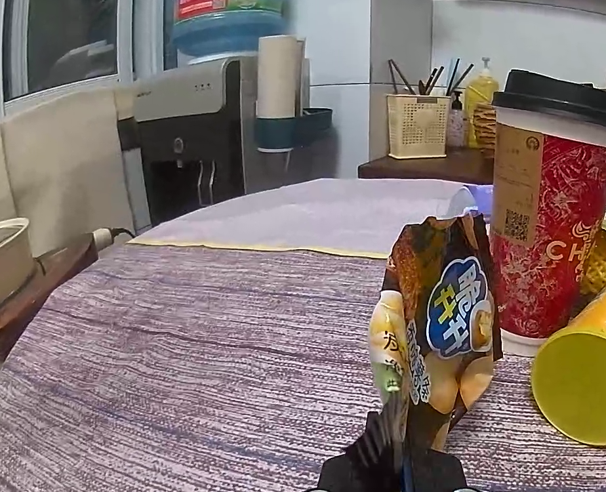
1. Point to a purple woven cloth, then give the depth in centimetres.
(194, 378), 25.1 centimetres
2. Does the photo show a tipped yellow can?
yep
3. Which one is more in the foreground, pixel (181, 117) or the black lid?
The black lid sits closer.
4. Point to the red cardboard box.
I don't see any red cardboard box in this image.
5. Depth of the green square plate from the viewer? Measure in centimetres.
I can't answer that: there isn't a green square plate in the photo.
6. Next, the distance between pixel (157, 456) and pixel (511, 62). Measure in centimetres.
approx 121.9 centimetres
